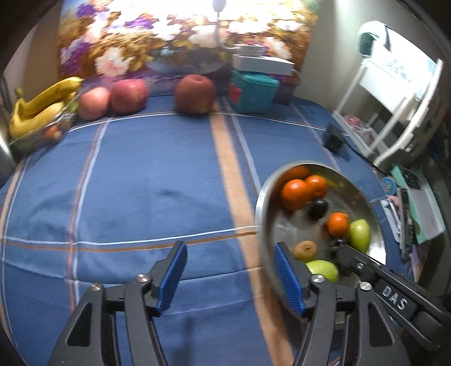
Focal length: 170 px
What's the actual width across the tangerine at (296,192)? Looks like 4.1 centimeters.
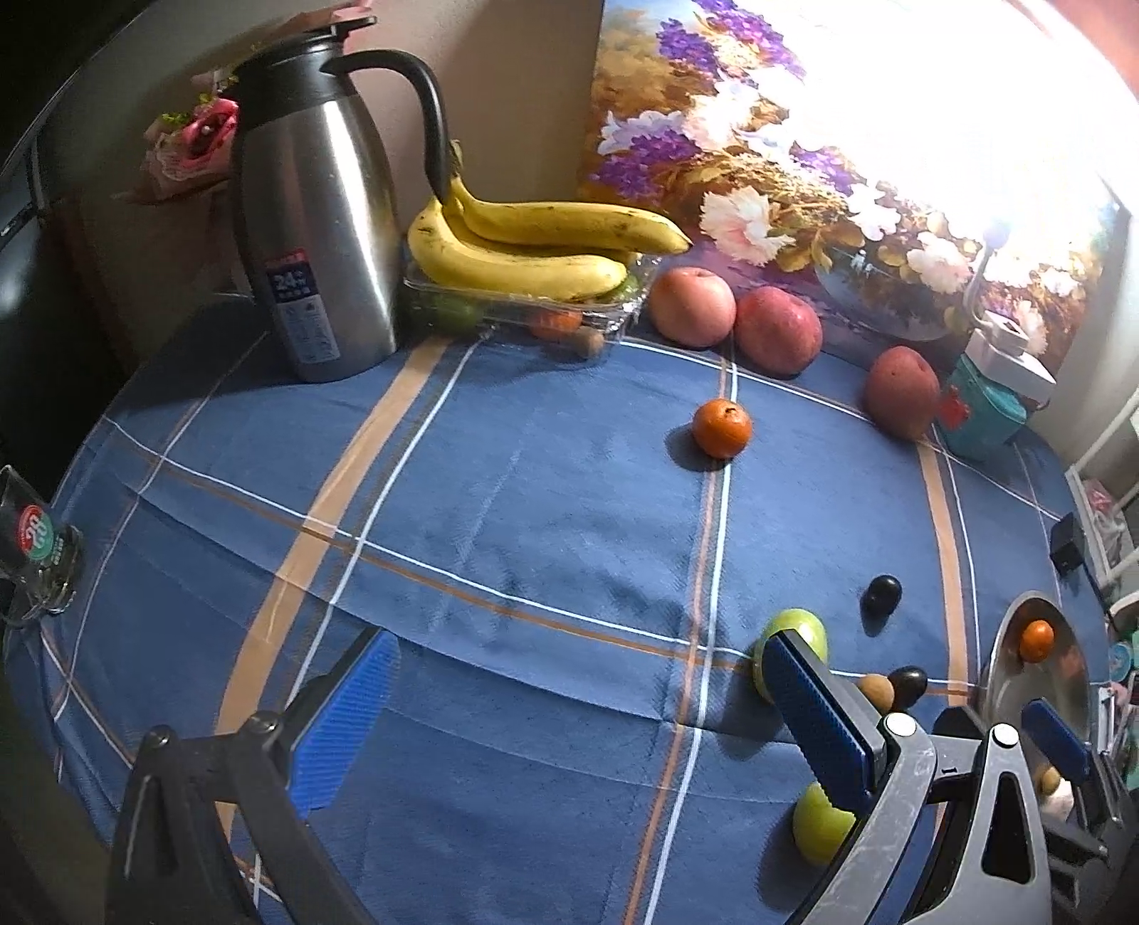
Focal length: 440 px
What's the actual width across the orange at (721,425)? Looks like 3.9 centimeters.
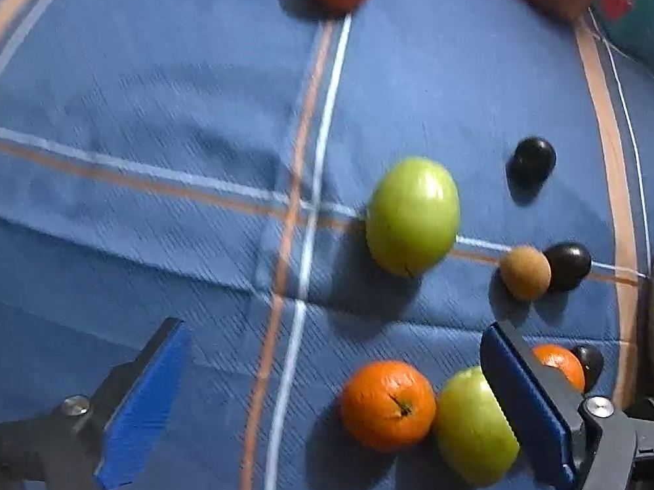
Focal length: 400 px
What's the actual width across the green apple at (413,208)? Looks like 3.8 centimeters.
